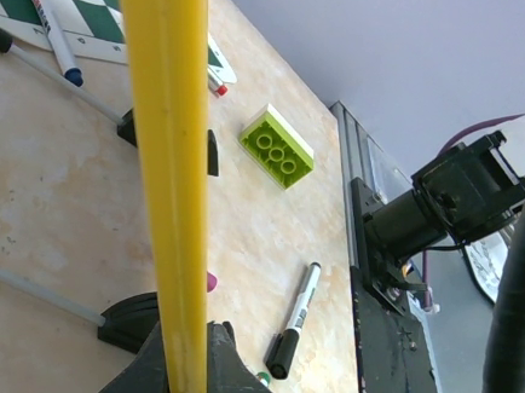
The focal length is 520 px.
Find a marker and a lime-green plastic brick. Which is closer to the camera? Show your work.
Marker: at (58, 42), depth: about 32.0 cm
Lime-green plastic brick: at (272, 142), depth: about 46.5 cm
Compare the depths: 32.0 < 46.5
Closer to the camera: marker
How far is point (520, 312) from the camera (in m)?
0.086
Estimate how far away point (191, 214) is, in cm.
6.4
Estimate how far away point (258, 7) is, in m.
0.728
